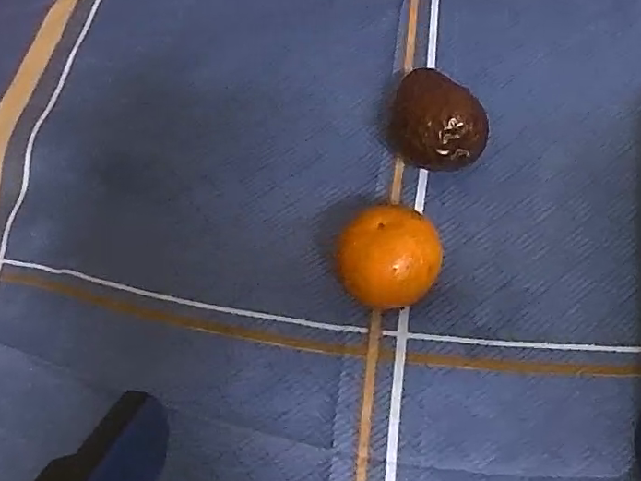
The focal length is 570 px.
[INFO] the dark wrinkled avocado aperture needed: 0.041 m
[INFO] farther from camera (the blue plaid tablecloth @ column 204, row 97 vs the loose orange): The blue plaid tablecloth
